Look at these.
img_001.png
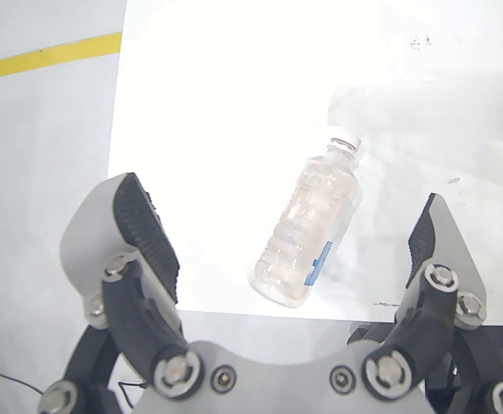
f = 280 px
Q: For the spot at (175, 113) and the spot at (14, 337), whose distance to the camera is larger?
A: the spot at (14, 337)
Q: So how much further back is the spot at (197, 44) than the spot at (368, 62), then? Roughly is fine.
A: 0.07 m
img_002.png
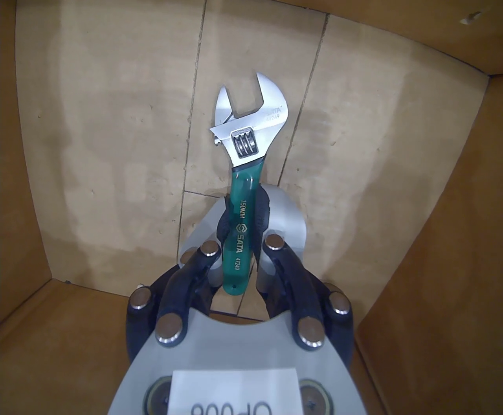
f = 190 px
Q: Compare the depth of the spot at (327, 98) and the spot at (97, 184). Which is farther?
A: the spot at (97, 184)
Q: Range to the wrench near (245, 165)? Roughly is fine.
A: 0.11 m
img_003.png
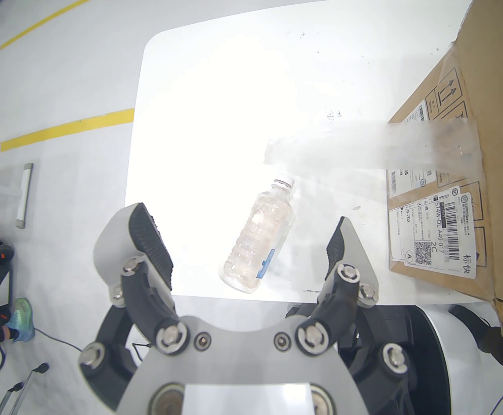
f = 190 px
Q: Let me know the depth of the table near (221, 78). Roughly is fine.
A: 0.38 m
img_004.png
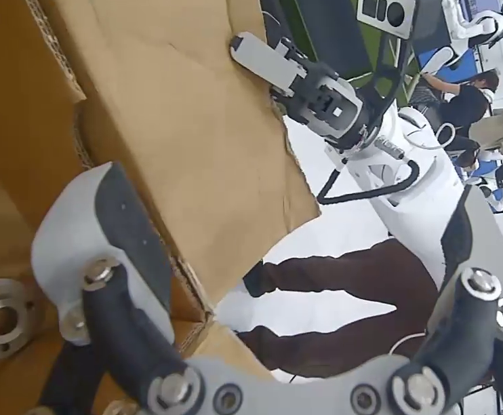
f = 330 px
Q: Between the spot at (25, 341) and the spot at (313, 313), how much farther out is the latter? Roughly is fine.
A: 1.34 m
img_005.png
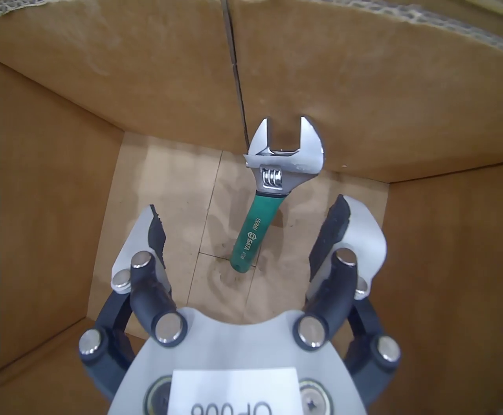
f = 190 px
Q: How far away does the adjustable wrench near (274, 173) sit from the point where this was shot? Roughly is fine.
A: 0.11 m
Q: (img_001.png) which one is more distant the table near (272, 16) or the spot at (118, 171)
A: the spot at (118, 171)
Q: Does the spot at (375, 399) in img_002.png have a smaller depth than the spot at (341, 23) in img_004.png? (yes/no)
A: yes
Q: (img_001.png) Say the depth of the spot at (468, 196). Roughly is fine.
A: 0.27 m
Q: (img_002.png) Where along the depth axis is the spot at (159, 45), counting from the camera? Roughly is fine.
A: 0.09 m
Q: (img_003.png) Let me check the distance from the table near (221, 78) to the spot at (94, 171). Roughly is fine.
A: 1.18 m
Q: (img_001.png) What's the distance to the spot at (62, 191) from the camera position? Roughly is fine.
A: 1.20 m
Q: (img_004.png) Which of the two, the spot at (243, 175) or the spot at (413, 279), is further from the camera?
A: the spot at (413, 279)
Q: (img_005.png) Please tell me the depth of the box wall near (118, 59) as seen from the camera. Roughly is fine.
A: 0.08 m
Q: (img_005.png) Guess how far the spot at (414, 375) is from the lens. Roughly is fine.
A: 0.11 m
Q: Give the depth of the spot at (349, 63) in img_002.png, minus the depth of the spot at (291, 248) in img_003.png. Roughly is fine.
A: -0.22 m
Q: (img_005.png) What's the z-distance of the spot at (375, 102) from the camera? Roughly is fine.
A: 0.07 m
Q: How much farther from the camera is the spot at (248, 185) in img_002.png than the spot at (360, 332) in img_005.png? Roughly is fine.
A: 0.04 m
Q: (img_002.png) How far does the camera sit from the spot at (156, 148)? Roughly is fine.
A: 0.11 m
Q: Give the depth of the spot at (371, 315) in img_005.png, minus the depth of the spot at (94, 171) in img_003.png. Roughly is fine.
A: -1.07 m
